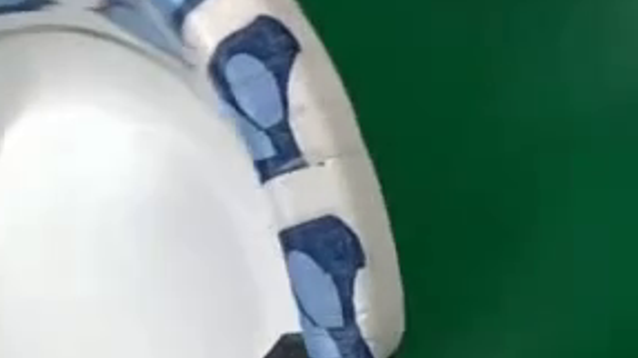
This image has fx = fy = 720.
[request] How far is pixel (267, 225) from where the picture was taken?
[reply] Approx. 5.4 inches
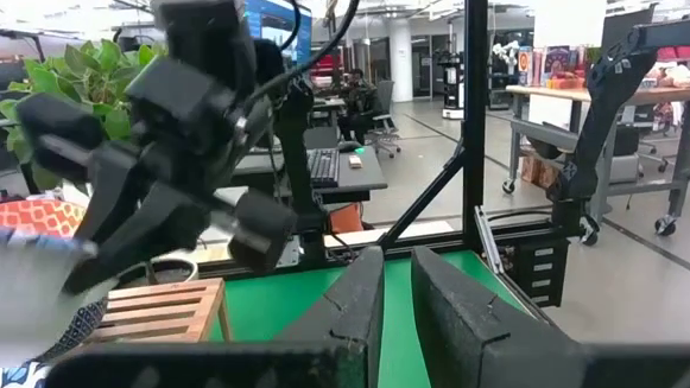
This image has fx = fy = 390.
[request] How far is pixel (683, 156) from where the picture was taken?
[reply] Approx. 102.0 inches
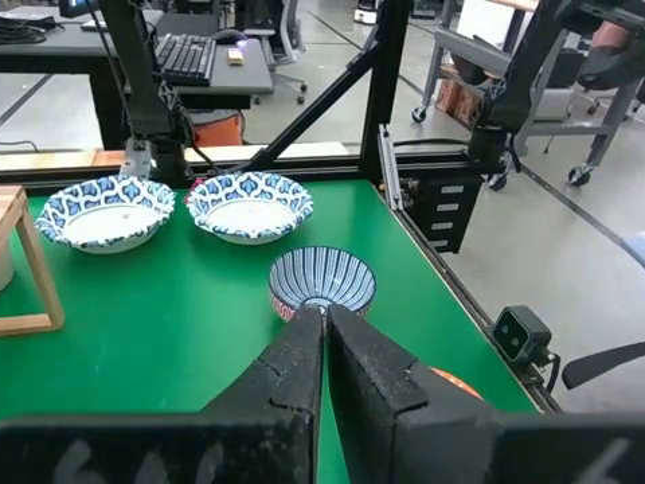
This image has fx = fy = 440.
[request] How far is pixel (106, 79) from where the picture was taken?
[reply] Approx. 38.4 inches
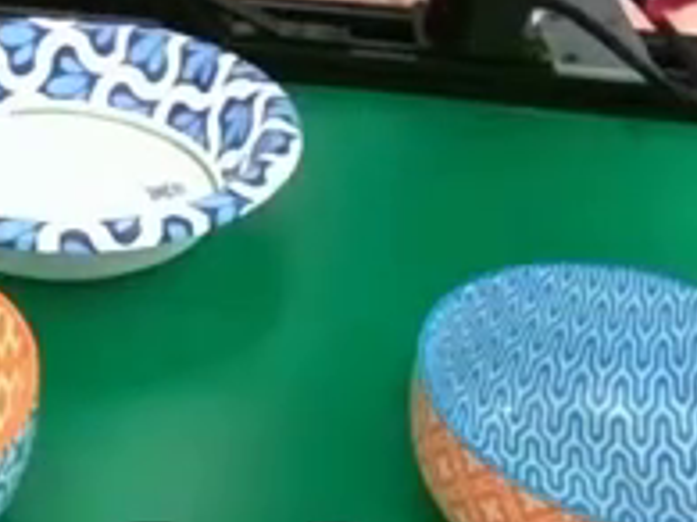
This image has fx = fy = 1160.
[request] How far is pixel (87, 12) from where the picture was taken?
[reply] Approx. 24.3 inches
